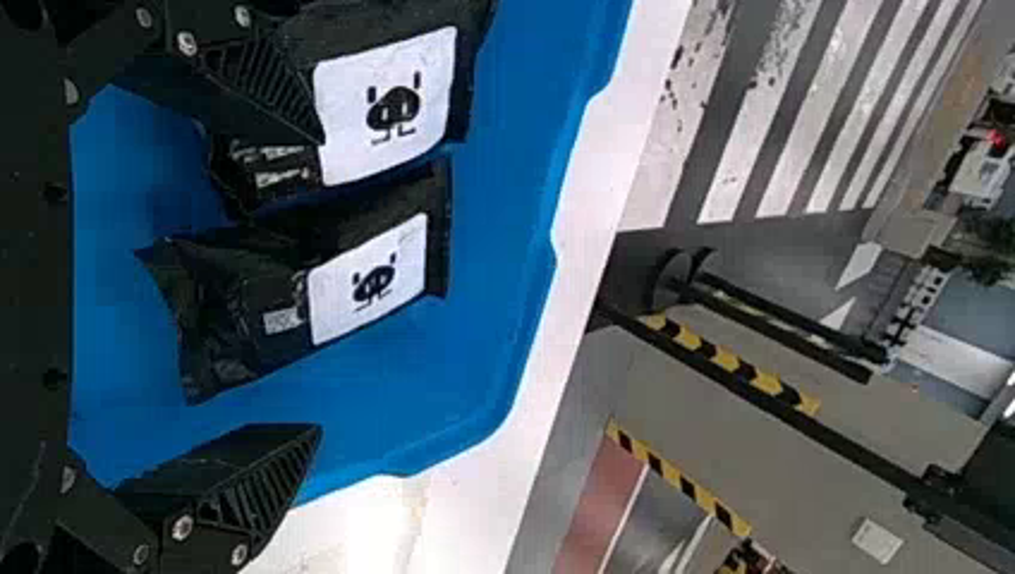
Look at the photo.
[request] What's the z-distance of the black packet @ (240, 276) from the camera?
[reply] 7 in.
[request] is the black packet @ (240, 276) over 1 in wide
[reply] Yes.
